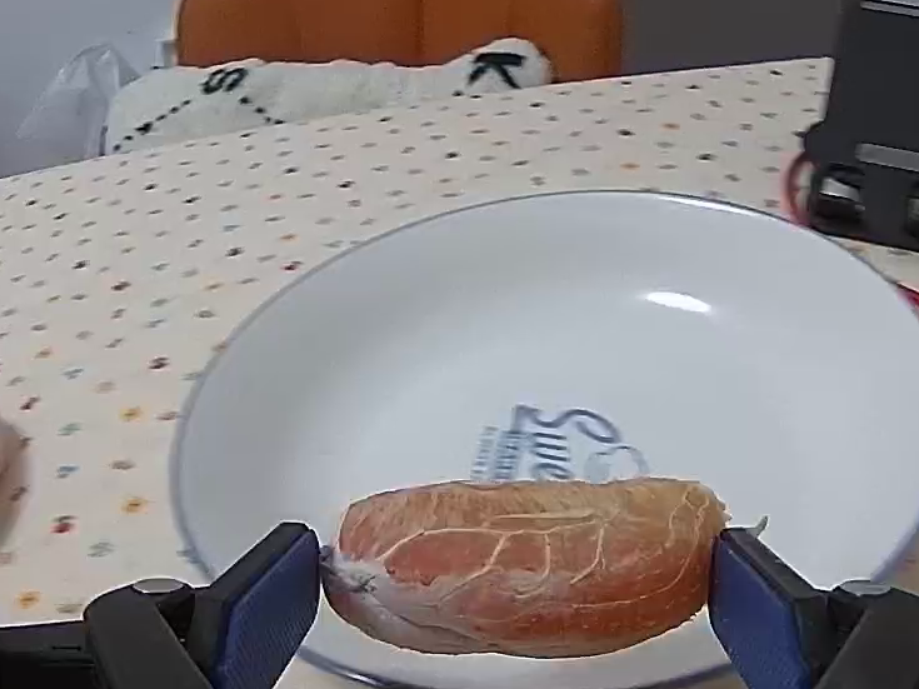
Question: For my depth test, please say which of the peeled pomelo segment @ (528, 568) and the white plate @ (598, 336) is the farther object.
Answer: The white plate.

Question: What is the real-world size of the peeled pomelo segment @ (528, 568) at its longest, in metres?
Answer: 0.055 m.

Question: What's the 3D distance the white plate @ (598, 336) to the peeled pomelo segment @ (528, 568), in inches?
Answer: 7.1 in.

